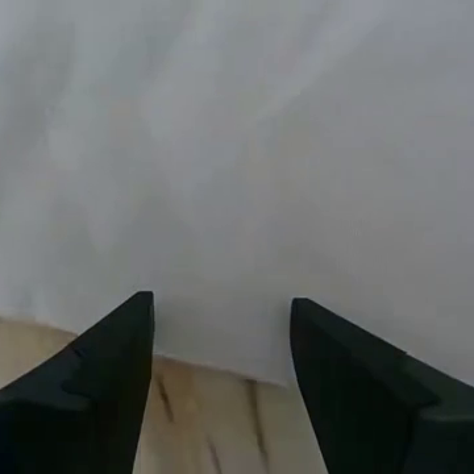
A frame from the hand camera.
Estimate the distance from the fingertips to the cloth at (237,156). Give it in mm. No need to be exact.
Answer:
About 44 millimetres straight-line.
